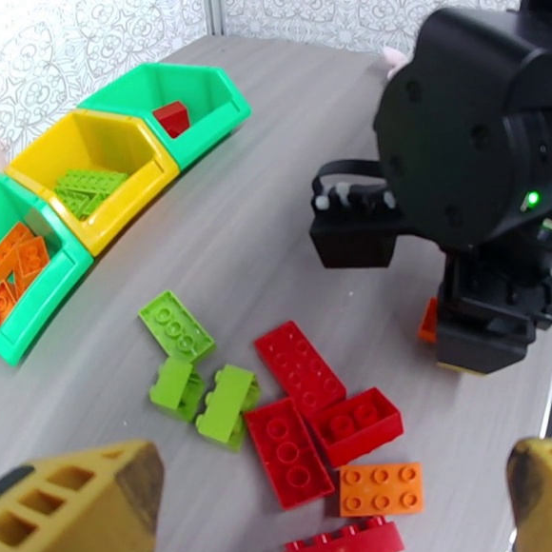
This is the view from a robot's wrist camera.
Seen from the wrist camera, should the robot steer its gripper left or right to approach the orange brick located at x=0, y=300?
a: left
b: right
a
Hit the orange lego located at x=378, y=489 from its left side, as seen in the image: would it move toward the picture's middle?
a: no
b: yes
a
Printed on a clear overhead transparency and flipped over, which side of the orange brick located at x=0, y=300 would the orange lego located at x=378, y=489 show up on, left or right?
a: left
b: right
a
